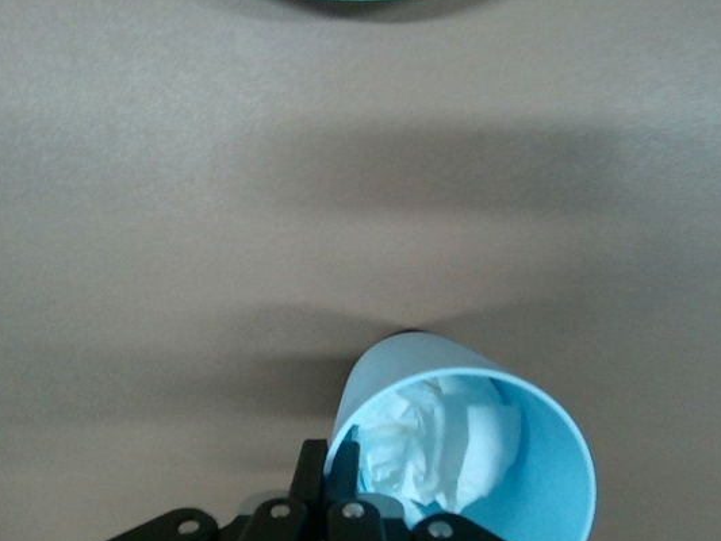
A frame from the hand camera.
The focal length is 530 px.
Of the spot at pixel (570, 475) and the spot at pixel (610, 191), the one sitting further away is the spot at pixel (610, 191).
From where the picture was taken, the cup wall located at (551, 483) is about 16.5cm away.
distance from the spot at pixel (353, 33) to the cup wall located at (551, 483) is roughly 16.5cm
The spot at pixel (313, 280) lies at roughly 20.5cm from the camera.
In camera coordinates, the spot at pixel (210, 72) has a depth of 18.6cm.
